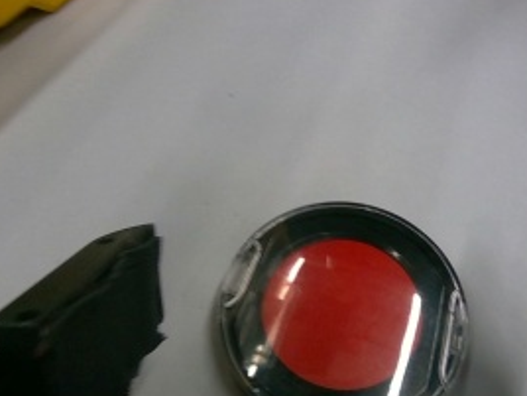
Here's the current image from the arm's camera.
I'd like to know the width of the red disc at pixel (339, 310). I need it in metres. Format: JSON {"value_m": 0.039}
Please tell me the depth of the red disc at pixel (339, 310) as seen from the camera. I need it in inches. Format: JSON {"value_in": 4.1}
